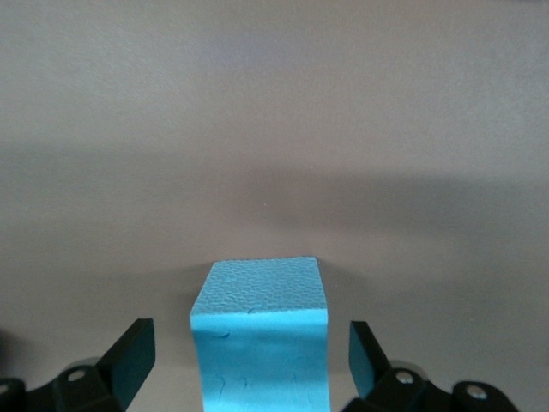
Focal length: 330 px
(1) What's the distance from my viewpoint to the spot at [23, 360] in millimeters? A rough figure will do. Return JSON.
Solution: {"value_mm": 208}
(2) Could you work out the distance between the spot at [82, 109] and the spot at [23, 360] in millimeters? A rough figure will do. Return JSON.
Solution: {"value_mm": 163}
(3) Compared with the spot at [99, 282], is the spot at [262, 49] farther from the camera? Return JSON.
Solution: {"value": false}
(4) How far away does the spot at [82, 109] sit from the point where this was shot in millimeters? A rough figure will do. Return JSON.
Solution: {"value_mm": 172}
(5) The spot at [370, 377] — depth in millimeters? A rough figure will do. Return JSON.
Solution: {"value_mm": 115}
